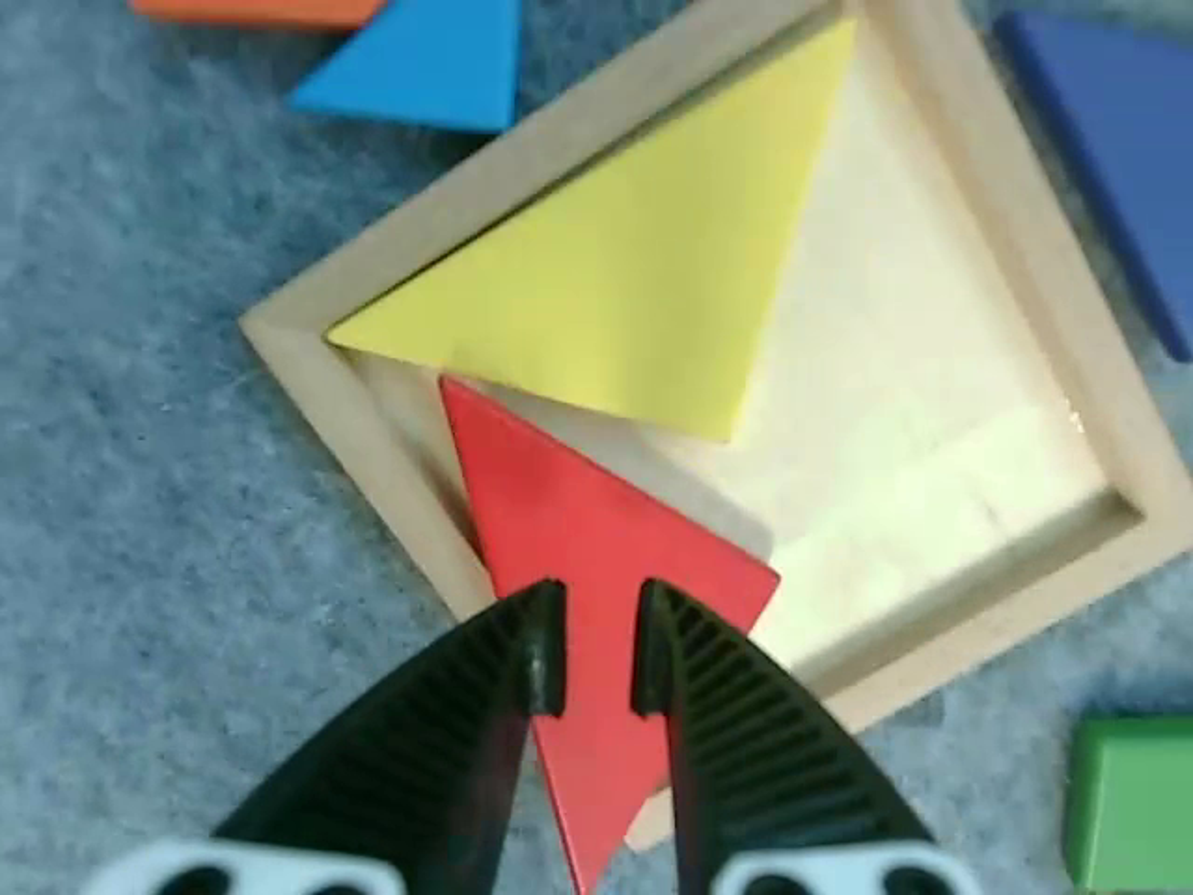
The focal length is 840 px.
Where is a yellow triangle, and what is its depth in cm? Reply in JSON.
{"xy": [634, 297], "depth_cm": 13.4}
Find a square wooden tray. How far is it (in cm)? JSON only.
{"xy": [543, 163], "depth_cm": 13.0}
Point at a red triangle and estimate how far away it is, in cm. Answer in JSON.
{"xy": [608, 558], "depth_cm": 14.1}
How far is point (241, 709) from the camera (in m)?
0.160
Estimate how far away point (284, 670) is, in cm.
15.8
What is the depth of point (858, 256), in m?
0.142
